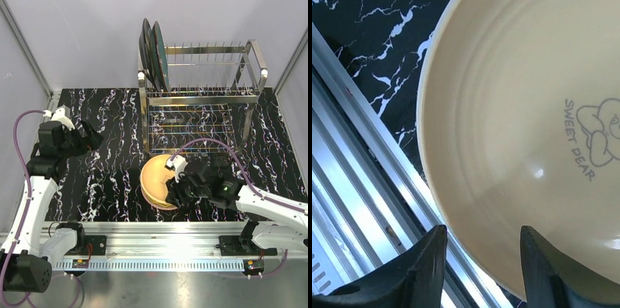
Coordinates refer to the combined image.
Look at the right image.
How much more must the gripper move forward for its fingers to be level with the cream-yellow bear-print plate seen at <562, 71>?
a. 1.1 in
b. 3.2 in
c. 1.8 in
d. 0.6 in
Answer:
b
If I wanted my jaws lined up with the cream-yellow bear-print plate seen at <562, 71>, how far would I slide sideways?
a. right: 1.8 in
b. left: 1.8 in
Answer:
a
